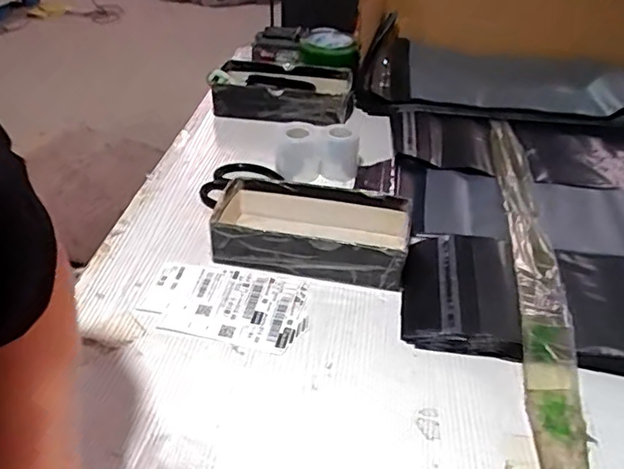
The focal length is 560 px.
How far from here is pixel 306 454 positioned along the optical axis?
1.464 feet

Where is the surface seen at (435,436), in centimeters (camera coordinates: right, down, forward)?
(10.2, 16.7, 46.1)

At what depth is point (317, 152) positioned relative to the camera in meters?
0.76

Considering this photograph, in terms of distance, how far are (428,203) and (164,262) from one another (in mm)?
376

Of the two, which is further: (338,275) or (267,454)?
(338,275)

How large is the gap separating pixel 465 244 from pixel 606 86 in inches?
26.36

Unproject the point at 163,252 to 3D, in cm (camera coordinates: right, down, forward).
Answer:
(-16.8, 2.0, 63.1)

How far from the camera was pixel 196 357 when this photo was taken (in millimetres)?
522

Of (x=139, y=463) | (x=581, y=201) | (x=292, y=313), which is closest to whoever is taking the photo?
(x=139, y=463)

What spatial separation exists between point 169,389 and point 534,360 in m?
0.34

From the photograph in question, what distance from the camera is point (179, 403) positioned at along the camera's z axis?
48.1 cm

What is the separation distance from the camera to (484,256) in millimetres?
623

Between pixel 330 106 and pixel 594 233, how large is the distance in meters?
0.46

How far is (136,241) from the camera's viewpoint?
655 mm

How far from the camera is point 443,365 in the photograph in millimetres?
522

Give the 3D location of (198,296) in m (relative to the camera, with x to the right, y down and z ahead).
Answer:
(-0.116, 0.063, 0.574)

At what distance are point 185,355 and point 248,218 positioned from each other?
0.713ft

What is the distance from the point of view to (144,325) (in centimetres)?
54.6

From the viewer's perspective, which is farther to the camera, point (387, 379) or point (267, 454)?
point (387, 379)

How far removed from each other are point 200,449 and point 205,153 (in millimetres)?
486

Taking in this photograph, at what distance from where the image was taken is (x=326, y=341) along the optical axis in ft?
1.77

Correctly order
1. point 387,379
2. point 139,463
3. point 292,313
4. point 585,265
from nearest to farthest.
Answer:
point 139,463 → point 387,379 → point 292,313 → point 585,265
